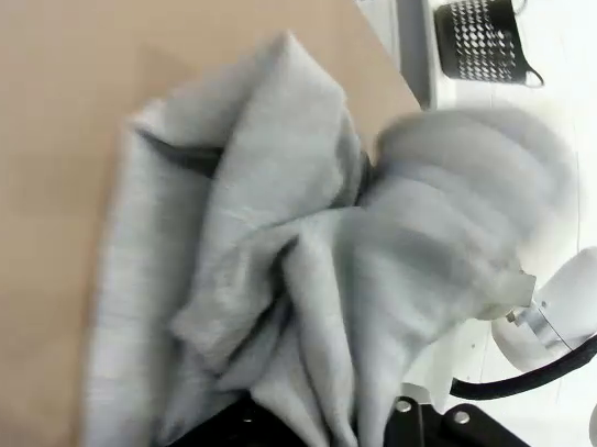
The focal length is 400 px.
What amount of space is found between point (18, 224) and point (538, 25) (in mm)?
2024

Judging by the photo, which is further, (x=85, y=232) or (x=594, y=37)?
(x=594, y=37)

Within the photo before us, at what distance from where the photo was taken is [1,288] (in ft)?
0.207

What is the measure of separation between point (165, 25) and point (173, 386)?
10.4 cm

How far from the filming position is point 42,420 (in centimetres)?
6.8

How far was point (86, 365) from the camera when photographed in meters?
0.081

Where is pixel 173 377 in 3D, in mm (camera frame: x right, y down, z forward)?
(-34, 41, 98)

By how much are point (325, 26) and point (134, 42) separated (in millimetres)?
142

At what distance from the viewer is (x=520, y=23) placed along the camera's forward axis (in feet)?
4.829

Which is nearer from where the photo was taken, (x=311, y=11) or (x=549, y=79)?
(x=311, y=11)

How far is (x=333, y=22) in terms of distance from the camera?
217mm

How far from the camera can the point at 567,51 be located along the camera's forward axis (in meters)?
1.400

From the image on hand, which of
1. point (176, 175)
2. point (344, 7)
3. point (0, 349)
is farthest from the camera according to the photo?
point (344, 7)

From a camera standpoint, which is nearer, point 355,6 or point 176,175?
point 176,175

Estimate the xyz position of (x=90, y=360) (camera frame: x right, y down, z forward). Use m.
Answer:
(-0.050, 0.033, 0.082)

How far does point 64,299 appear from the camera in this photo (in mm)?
78

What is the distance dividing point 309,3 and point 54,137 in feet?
0.523

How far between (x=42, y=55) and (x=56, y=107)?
1.3 cm

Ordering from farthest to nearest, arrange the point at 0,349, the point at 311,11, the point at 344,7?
the point at 344,7 > the point at 311,11 > the point at 0,349

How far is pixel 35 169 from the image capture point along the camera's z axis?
0.072 meters

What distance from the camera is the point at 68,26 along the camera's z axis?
2.98 inches

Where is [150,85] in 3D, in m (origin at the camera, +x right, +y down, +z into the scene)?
(-0.041, -0.039, 0.102)

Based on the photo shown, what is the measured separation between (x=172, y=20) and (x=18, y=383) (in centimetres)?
10.7
